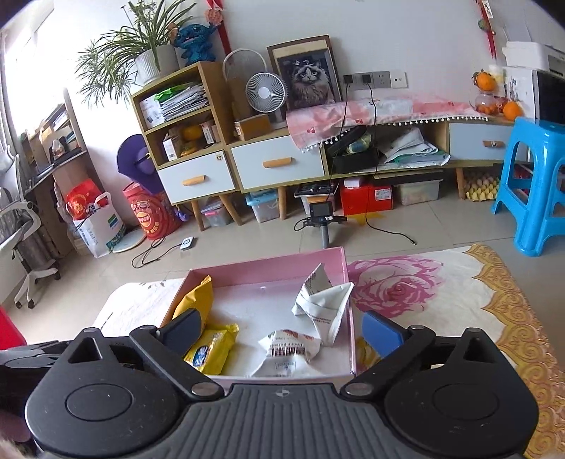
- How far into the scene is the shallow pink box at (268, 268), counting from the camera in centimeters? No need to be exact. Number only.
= 40
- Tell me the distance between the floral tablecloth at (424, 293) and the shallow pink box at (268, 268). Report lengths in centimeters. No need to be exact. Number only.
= 23
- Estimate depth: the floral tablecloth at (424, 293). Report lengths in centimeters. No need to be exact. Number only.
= 32
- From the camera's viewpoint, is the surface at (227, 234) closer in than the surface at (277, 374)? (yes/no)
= No.
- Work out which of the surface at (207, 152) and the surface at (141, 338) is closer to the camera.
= surface at (141, 338)
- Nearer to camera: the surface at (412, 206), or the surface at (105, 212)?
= surface at (412, 206)
